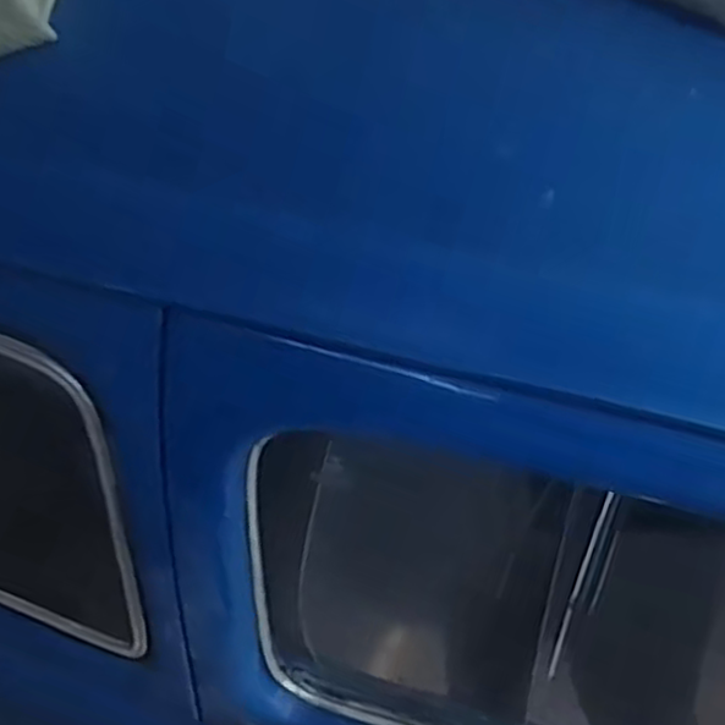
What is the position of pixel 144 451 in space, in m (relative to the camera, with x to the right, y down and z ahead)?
(-0.140, 0.058, 0.538)

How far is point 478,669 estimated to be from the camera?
1.19m

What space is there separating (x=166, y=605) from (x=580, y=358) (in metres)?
0.45

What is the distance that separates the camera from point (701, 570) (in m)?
1.12

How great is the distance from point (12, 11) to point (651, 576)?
3.347 ft

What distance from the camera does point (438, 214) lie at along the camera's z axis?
2.361ft

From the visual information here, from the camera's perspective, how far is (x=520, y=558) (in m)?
1.25

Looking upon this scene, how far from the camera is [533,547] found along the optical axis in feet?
4.11

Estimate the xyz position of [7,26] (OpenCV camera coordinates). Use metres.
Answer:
(-0.211, -0.199, 0.512)

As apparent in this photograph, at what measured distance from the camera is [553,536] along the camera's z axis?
1.26 meters

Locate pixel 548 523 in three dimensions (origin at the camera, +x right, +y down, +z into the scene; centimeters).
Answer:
(28.2, 24.7, 127.5)

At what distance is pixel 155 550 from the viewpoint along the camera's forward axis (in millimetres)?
585

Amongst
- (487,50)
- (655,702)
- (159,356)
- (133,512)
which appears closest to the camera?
(159,356)

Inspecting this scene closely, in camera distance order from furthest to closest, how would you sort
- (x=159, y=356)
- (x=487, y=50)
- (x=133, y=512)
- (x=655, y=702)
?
1. (x=655, y=702)
2. (x=487, y=50)
3. (x=133, y=512)
4. (x=159, y=356)

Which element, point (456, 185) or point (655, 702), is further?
point (655, 702)

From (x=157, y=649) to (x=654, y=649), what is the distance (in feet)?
2.41

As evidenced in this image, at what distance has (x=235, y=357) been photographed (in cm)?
50.7

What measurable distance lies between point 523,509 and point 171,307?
36.40 inches

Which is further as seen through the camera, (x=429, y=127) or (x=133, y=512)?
(x=429, y=127)

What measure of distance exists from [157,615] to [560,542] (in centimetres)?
76.7

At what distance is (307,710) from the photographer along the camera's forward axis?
2.220ft

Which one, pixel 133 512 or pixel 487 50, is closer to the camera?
pixel 133 512

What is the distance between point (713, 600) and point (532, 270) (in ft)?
1.94
